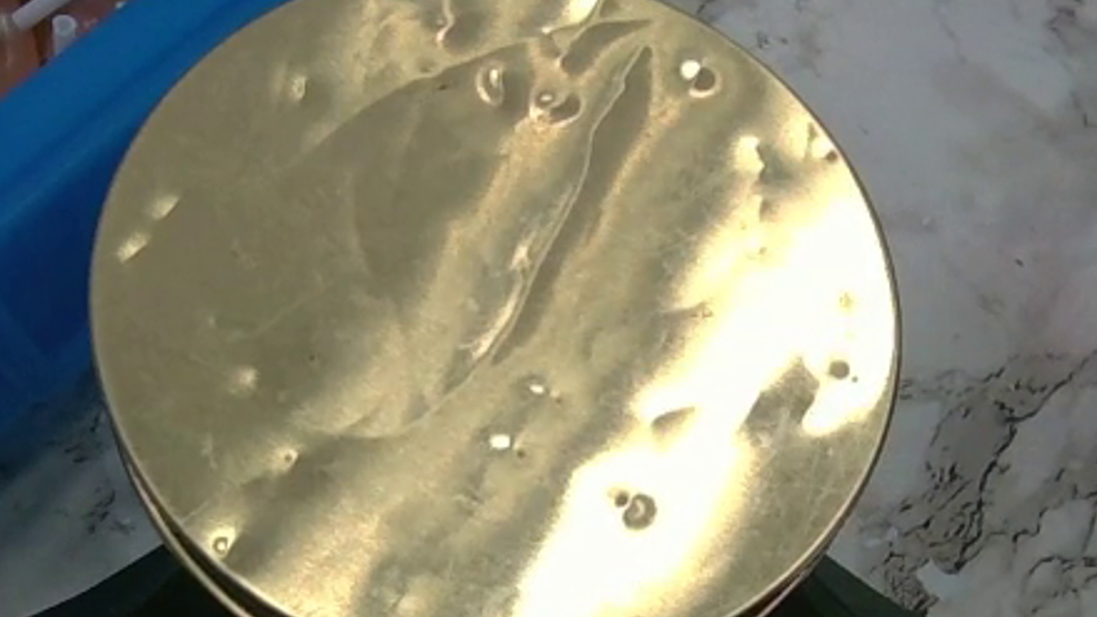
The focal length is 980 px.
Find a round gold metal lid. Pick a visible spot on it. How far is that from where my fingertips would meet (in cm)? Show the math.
Where the fingertips would meet: at (493, 544), depth: about 14.9 cm
Round gold metal lid: at (493, 296), depth: about 9.8 cm
Forward = object depth - fingertip depth = 9.8 - 14.9 = -5.1 cm
Right of the fingertips: about 0.2 cm
Down from the fingertips: about -3.1 cm
Total distance = sqrt(forward^2 + right^2 + down^2) = sqrt((-5.1)^2 + 0.2^2 + (-3.1)^2) = 6.0 cm
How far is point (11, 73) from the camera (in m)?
0.146
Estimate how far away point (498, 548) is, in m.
0.088
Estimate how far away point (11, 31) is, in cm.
14.6
